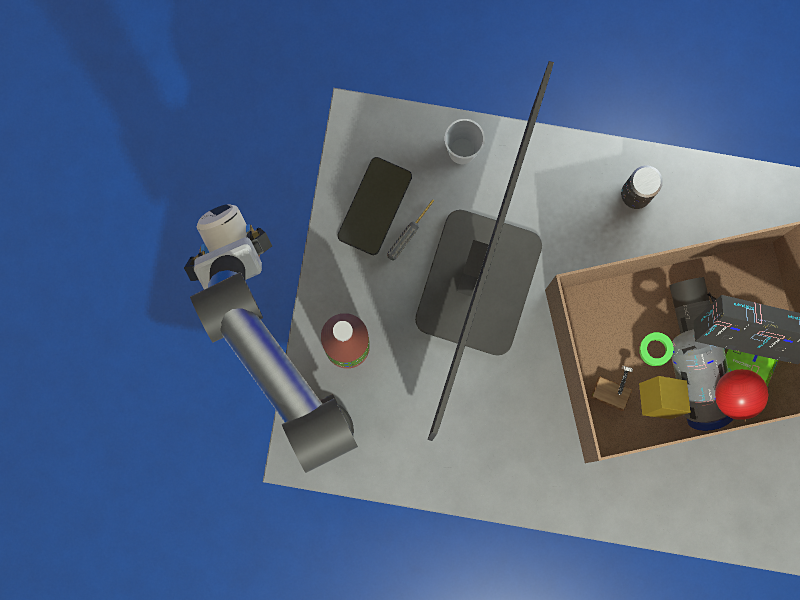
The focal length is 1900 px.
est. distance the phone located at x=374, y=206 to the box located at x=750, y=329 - 0.68 metres.
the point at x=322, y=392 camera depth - 3.20 metres.
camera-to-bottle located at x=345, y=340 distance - 2.92 metres.
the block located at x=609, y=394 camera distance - 3.17 metres.
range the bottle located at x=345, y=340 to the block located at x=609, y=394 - 0.51 metres.
